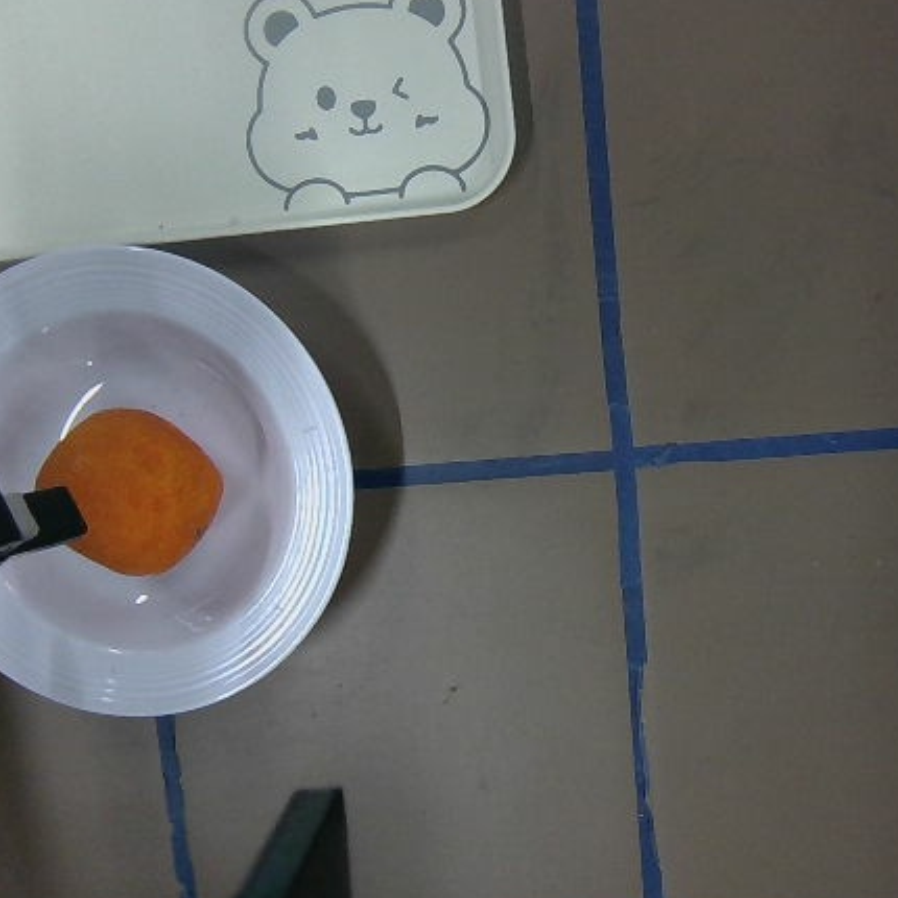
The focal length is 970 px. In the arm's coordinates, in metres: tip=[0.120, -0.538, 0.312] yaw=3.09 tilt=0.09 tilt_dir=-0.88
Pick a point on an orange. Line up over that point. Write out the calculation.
Orange: at (138, 477)
Going straight down, the gripper lands at: (632, 545)
Offset right in the picture ≈ -0.218 m
Offset up in the picture ≈ 0.041 m
Picture right, in the arm's axes = (cos(yaw), sin(yaw)) = (cos(3.09), sin(3.09)) = (-0.999, 0.052)
Picture up, in the arm's axes = (-sin(yaw), cos(yaw)) = (-0.052, -0.999)
Move = offset right * picture right + offset up * picture up = -0.218 * (-0.999, 0.052) + 0.041 * (-0.052, -0.999) = (0.216, -0.052) m
Target = tip + move = (0.120, -0.538) + (0.216, -0.052) = (0.336, -0.590) m
Distance to move = sqrt(0.216^2 + (-0.052)^2) = 0.222 m
Lined up to begin with (within 0.02 m)? 0.222 >= 0.02, so no
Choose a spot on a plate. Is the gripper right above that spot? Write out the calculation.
Plate: at (74, 335)
Going straight down, the gripper lands at: (632, 545)
Offset right in the picture ≈ -0.261 m
Offset up in the picture ≈ 0.107 m
Picture right, in the arm's axes = (cos(yaw), sin(yaw)) = (cos(3.09), sin(3.09)) = (-0.999, 0.052)
Picture up, in the arm's axes = (-sin(yaw), cos(yaw)) = (-0.052, -0.999)
Move = offset right * picture right + offset up * picture up = -0.261 * (-0.999, 0.052) + 0.107 * (-0.052, -0.999) = (0.255, -0.120) m
Target = tip + move = (0.120, -0.538) + (0.255, -0.120) = (0.375, -0.658) m
Distance to move = sqrt(0.255^2 + (-0.120)^2) = 0.282 m
Lined up (within 0.02 m)? 0.282 >= 0.02, so no
